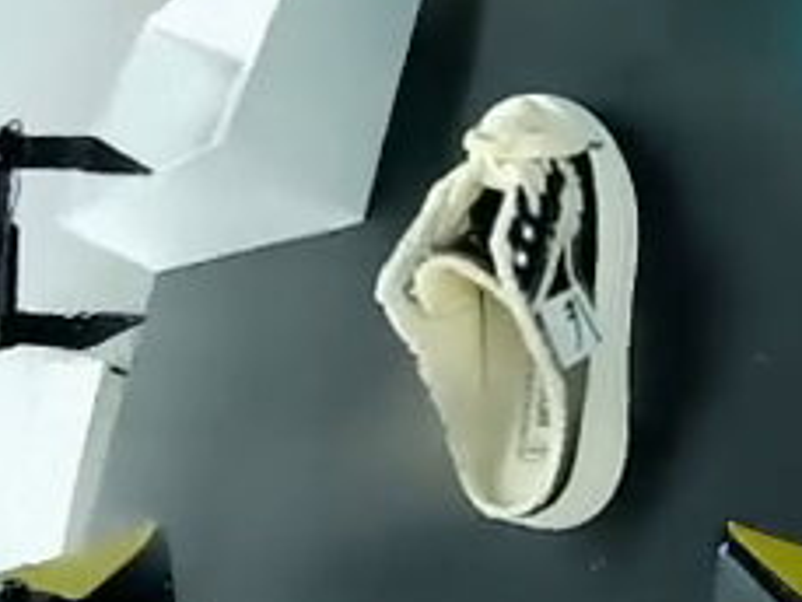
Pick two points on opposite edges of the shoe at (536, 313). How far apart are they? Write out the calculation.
True size ≈ 13.2 cm
Endpoints: (383, 313), (632, 313)
Size in pixels = 632 − 383 = 249 px
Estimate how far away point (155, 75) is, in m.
0.816
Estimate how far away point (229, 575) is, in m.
0.541
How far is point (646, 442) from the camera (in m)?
0.359
